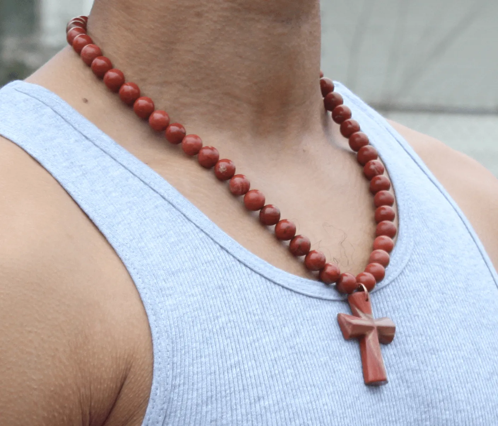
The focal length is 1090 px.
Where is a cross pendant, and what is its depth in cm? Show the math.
Location: (368, 335)
Endpoints: (356, 292), (381, 384)
Apparent size = sqrt((381 - 356)^2 + (384 - 292)^2) = 95 px
Physical size ≈ 4.2 cm
Distance = focal length * physical size / apparent size = 1090 * 4.2 / 95 = 48.2 cm
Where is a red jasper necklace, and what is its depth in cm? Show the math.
Location: (270, 213)
Endpoints: (74, 18), (395, 327)
Apparent size = sqrt((395 - 74)^2 + (327 - 18)^2) = 446 px
Physical size ≈ 21.3 cm
Distance = focal length * physical size / apparent size = 1090 * 21.3 / 446 = 52.1 cm
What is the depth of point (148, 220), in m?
0.476
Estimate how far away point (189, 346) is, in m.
0.451
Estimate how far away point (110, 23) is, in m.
0.537
